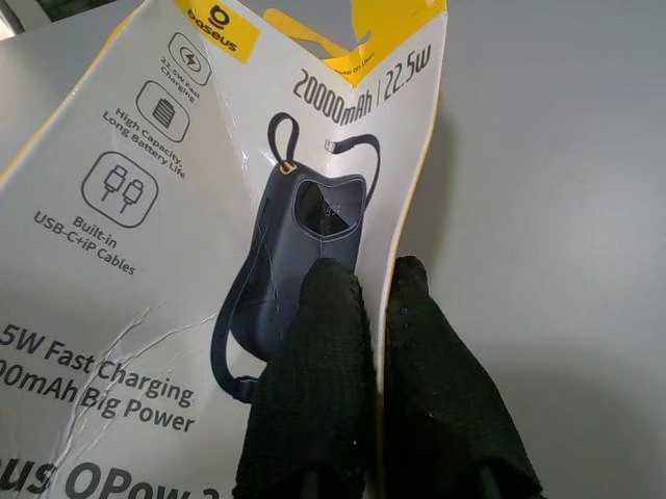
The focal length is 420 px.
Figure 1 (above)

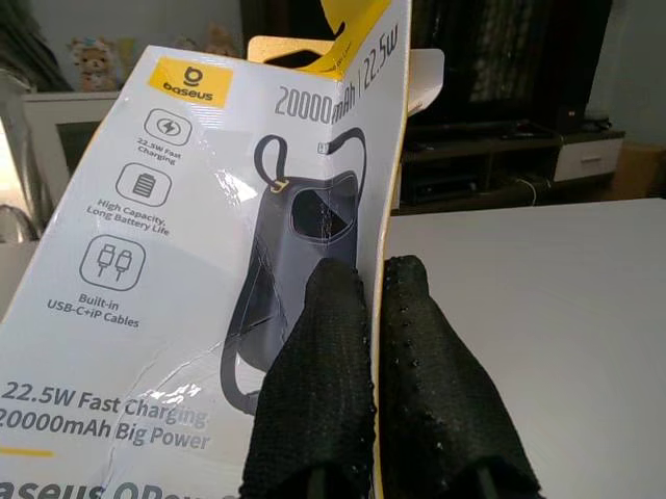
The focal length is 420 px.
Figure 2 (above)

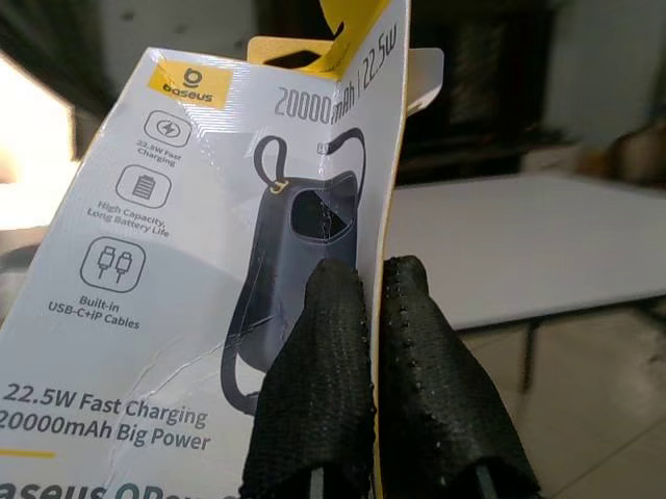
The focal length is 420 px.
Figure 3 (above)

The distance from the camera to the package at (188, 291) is 11.6 centimetres.
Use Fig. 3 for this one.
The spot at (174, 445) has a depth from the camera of 9.7 centimetres.
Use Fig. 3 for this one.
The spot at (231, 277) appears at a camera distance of 12.2 centimetres.
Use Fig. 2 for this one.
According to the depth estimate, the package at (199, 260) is 12.4 centimetres from the camera.
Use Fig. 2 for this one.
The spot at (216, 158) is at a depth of 13.9 centimetres.
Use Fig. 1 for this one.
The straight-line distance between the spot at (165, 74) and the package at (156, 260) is 5.4 centimetres.
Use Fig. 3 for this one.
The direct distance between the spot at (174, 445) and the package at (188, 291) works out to 3.9 centimetres.
